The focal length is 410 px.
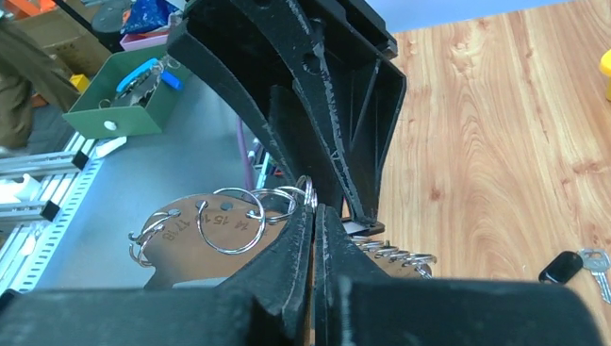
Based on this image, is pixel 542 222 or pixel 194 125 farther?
pixel 194 125

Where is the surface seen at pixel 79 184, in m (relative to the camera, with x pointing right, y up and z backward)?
(-0.406, -0.020, -0.734)

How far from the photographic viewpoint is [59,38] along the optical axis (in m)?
2.704

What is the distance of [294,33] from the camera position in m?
0.165

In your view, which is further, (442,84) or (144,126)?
(144,126)

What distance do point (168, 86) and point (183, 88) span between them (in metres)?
0.051

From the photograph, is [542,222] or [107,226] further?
[107,226]

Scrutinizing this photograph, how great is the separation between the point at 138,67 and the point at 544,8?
29.94 inches

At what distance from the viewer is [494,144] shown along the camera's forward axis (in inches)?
19.83

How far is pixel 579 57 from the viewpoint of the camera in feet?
1.780

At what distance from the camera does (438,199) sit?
0.485m

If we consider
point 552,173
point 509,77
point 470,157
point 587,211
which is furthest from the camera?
point 509,77

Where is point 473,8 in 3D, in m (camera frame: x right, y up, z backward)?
(0.295, 0.289, -0.695)

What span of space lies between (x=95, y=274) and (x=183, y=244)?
503 mm

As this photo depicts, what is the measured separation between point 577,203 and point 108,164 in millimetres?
726

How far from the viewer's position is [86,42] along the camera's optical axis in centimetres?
270.2

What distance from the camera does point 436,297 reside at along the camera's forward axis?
3.4 centimetres

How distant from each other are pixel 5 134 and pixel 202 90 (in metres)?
2.465

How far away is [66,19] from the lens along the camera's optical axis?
8.449ft

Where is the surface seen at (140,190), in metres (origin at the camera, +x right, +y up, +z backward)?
(-0.269, -0.029, -0.669)

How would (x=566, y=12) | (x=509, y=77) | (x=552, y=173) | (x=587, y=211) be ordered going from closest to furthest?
(x=587, y=211) < (x=552, y=173) < (x=509, y=77) < (x=566, y=12)

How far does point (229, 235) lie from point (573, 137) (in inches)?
18.67

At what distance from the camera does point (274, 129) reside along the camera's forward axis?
0.200 meters
